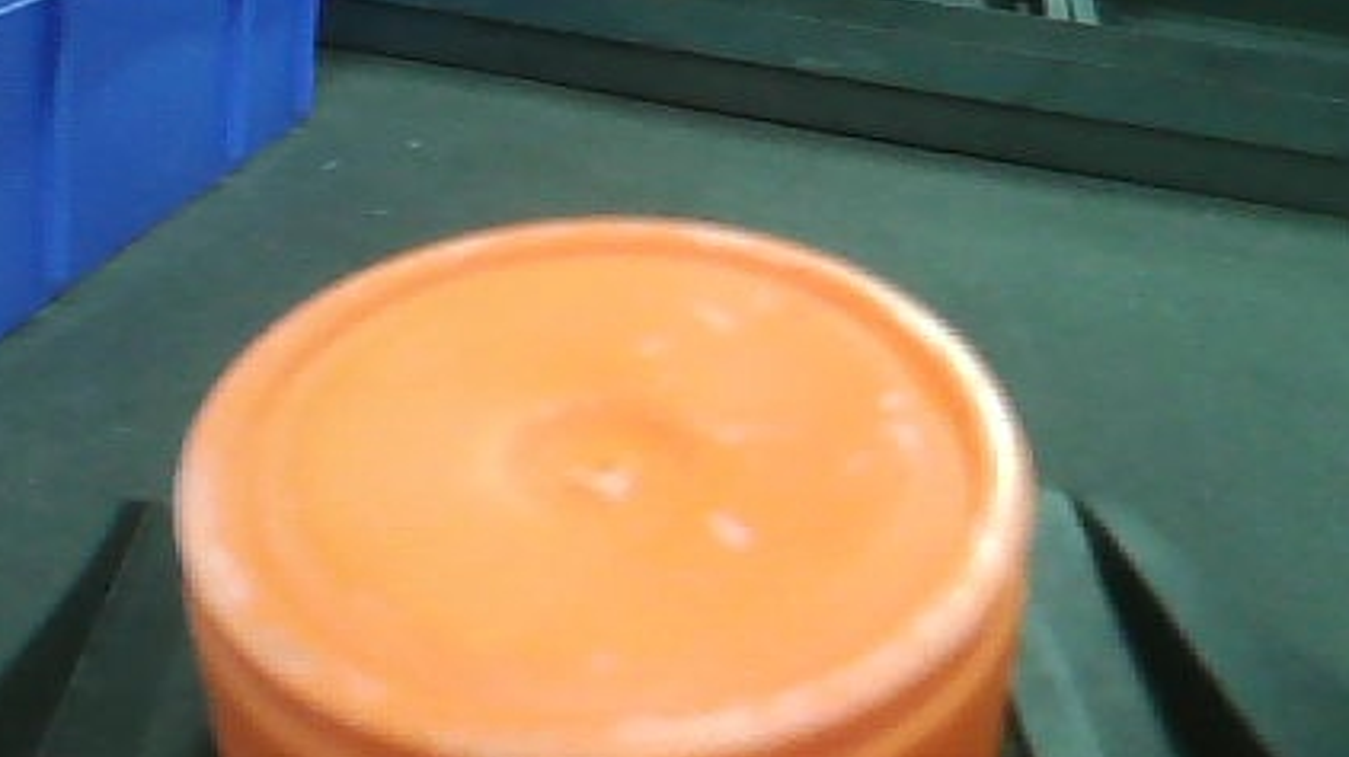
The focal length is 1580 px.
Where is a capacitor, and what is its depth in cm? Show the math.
Location: (602, 512)
Edge pixels: (187, 602), (1024, 602)
Apparent span = 1024 - 187 = 837 px
True span ~ 4.2 cm
Distance from the camera = focal length * true span / apparent span = 1580 * 4.2 / 837 = 7.9 cm
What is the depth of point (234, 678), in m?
0.076
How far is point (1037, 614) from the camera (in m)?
0.095
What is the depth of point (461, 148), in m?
1.010
